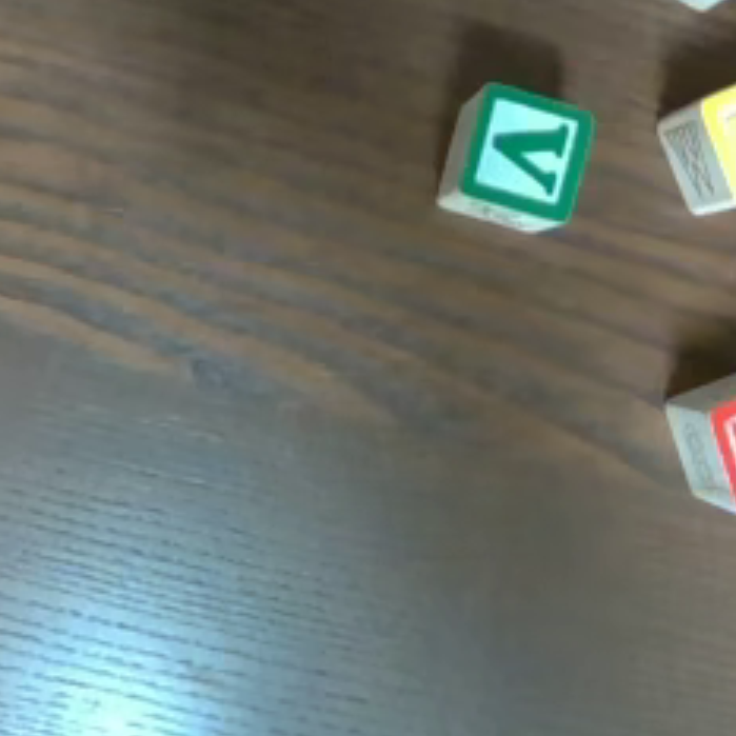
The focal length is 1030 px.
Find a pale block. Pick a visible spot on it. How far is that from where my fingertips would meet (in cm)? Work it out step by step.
Where the fingertips would meet: at (322, 691), depth ≈ 9.5 cm
Pale block: at (519, 153), depth ≈ 26.3 cm
Forward = object depth - fingertip depth = 26.3 - 9.5 = 16.8 cm
Right of the fingertips ≈ 4.9 cm
Down from the fingertips ≈ -7.9 cm
Straight-line distance = √(forward² + right² + down²) = √(16.8² + 4.9² + (-7.9)²) = 19.2 cm
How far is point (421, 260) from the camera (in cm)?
29.2
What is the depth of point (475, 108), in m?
0.269
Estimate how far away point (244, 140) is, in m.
0.288
